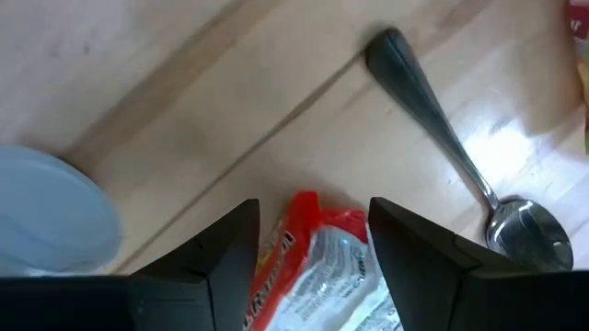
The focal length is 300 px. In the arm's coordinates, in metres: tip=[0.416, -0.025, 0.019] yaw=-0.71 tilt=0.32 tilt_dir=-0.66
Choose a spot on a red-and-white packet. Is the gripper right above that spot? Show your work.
Red-and-white packet: at (317, 270)
Spot straight below the gripper: (307, 198)
Gap right in the image ~ -0.002 m
Gap up in the image ~ -0.020 m
Image right, in the arm's axes = (cos(yaw), sin(yaw)) = (cos(-0.71), sin(-0.71)) = (0.758, -0.652)
Image up, in the arm's axes = (-sin(yaw), cos(yaw)) = (0.652, 0.758)
Move = gap right * image right + gap up * image up = -0.002 * (0.758, -0.652) + (-0.020) * (0.652, 0.758) = (-0.015, -0.014) m
Target = tip + move = (0.416, -0.025) + (-0.015, -0.014) = (0.401, -0.039) m
Length of the move = sqrt((-0.015)**2 + (-0.014)**2) = 0.021 m
Lined up (within 0.02 m)? 0.021 >= 0.02, so no
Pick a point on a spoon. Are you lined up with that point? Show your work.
Spoon: at (442, 138)
Spot straight below the gripper: (307, 198)
Gap right in the image ~ 0.075 m
Gap up in the image ~ 0.017 m
Image right, in the arm's axes = (cos(yaw), sin(yaw)) = (cos(-0.71), sin(-0.71)) = (0.758, -0.652)
Image up, in the arm's axes = (-sin(yaw), cos(yaw)) = (0.652, 0.758)
Move = gap right * image right + gap up * image up = 0.075 * (0.758, -0.652) + 0.017 * (0.652, 0.758) = (0.068, -0.036) m
Target = tip + move = (0.416, -0.025) + (0.068, -0.036) = (0.484, -0.061) m
Length of the move = sqrt(0.068**2 + (-0.036)**2) = 0.077 m
Lined up (within 0.02 m)? 0.077 >= 0.02, so no
